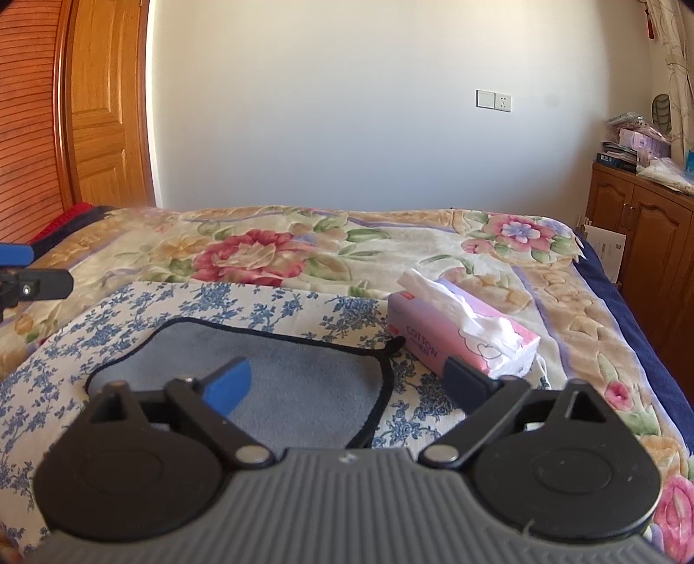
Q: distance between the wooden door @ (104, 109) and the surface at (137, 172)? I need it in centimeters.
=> Approx. 48.2 centimeters
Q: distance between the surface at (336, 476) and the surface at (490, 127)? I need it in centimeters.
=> Approx. 163.1 centimeters
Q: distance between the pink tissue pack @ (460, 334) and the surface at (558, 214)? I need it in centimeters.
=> Approx. 156.2 centimeters
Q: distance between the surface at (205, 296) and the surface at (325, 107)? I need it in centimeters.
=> Approx. 129.2 centimeters
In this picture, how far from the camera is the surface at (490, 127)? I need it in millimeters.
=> Approx. 1304 millimeters
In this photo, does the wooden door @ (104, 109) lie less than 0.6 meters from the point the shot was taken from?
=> No
